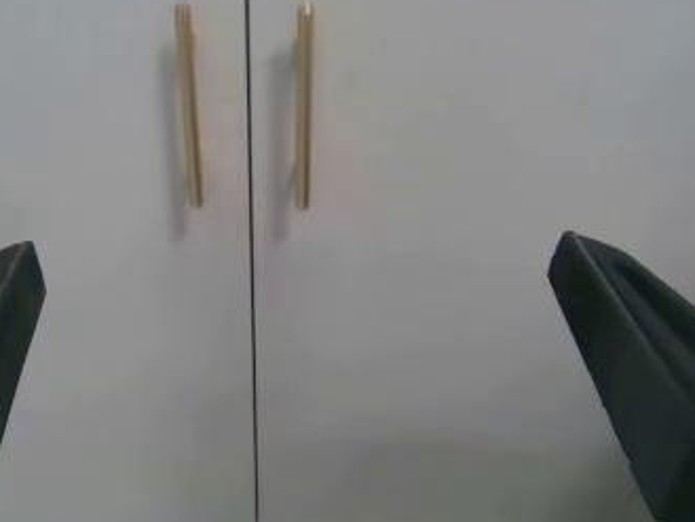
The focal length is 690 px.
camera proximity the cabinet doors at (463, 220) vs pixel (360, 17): Pixel (360, 17).
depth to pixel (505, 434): 27 in.
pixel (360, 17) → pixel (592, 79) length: 6 in.
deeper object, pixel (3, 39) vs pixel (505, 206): Pixel (505, 206).
